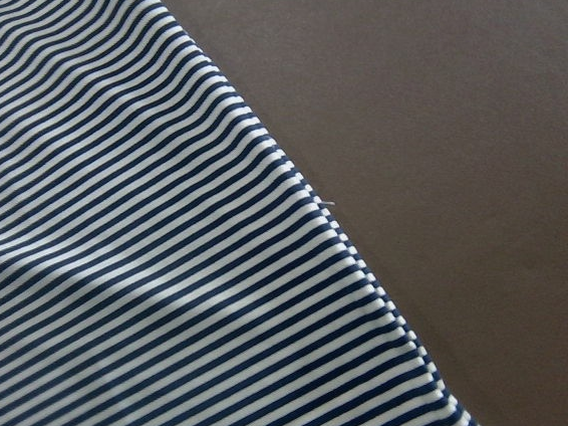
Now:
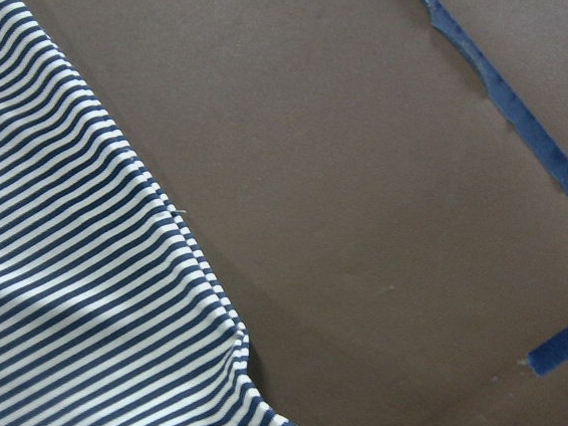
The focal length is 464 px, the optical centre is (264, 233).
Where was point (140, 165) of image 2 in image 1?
[281, 152]
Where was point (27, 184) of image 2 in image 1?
[159, 176]
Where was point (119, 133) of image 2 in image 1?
[257, 119]
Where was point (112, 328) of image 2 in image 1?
[258, 328]
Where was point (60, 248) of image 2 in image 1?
[197, 243]
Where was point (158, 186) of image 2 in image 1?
[301, 175]
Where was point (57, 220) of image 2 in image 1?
[193, 213]
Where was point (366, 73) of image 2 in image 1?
[534, 45]
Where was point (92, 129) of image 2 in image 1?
[230, 115]
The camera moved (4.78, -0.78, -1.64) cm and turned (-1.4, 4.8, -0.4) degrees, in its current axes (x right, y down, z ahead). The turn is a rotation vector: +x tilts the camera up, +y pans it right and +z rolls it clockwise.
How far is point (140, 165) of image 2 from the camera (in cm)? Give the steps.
Same point in image 1: (281, 152)
Lens distortion: small
Without the rotation = (281, 152) rotated by (1.4, -4.8, 0.4) degrees = (243, 140)
Disparity in x = 243 - 140 = 103 px
Pixels from centre = 243 - 264 = -21 px
Depth = (focal length * move right - pixels from centre * move ahead) / disparity = (464 * 4.78 - (-21) * (-1.64)) / 103 = (2217.92 - 34.44) / 103 = 2183.48 / 103 = 21.2 cm
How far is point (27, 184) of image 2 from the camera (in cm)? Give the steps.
Same point in image 1: (159, 176)
Lens distortion: small
Without the rotation = (159, 176) rotated by (1.4, -4.8, 0.4) degrees = (117, 162)
Disparity in x = 117 - 27 = 90 px
Pixels from centre = 117 - 264 = -147 px
Depth = (focal length * move right - pixels from centre * move ahead) / disparity = (464 * 4.78 - (-147) * (-1.64)) / 90 = (2217.92 - 241.08) / 90 = 1976.84 / 90 = 22.0 cm
